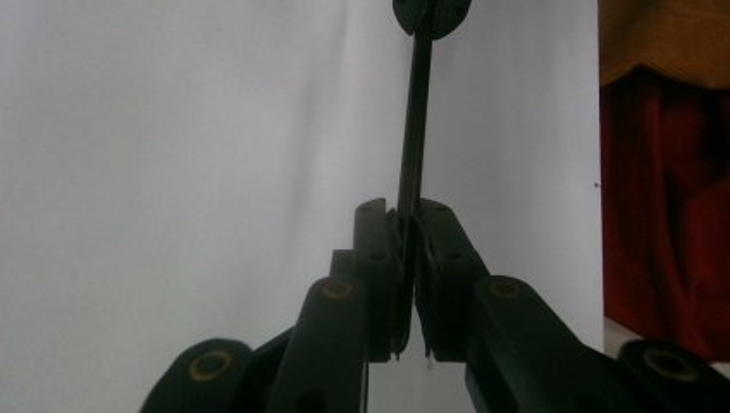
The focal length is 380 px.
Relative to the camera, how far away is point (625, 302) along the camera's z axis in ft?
0.744

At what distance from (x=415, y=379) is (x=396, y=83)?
0.126 meters

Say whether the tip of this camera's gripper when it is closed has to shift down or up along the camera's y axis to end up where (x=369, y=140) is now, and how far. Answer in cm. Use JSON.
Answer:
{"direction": "up", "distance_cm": 3.6}

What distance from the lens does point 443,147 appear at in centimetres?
16.6

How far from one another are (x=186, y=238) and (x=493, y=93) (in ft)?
0.483

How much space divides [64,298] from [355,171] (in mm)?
118

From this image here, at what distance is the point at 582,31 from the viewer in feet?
0.612

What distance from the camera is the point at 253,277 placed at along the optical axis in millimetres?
145

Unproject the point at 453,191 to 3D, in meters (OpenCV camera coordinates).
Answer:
(0.038, -0.007, 0.162)

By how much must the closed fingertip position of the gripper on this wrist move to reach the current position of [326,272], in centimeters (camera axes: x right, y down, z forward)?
(-2.5, 1.9, 3.6)

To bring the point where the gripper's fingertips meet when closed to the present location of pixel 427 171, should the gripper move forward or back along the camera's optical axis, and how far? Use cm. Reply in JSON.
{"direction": "forward", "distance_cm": 4.9}

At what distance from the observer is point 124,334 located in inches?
5.34

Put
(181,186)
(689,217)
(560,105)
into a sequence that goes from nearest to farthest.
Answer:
(181,186) → (560,105) → (689,217)

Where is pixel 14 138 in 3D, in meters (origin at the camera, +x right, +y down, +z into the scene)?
(-0.135, -0.026, 0.142)

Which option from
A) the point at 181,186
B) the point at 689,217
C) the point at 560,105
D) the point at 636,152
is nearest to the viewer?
the point at 181,186

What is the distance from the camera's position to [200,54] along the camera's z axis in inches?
6.23

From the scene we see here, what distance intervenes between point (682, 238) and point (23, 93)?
321 millimetres

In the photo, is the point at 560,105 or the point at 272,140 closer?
the point at 272,140

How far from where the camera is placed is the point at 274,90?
6.30 inches

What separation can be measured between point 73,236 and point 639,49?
0.298 m

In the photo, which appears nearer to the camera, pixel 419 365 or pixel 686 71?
pixel 419 365

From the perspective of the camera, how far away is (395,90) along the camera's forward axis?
167mm

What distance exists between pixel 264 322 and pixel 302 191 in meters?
0.053

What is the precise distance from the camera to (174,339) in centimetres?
13.7

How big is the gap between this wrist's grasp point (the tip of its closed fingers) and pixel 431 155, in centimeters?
6.2

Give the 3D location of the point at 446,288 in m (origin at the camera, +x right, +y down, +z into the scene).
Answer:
(0.016, 0.017, 0.076)
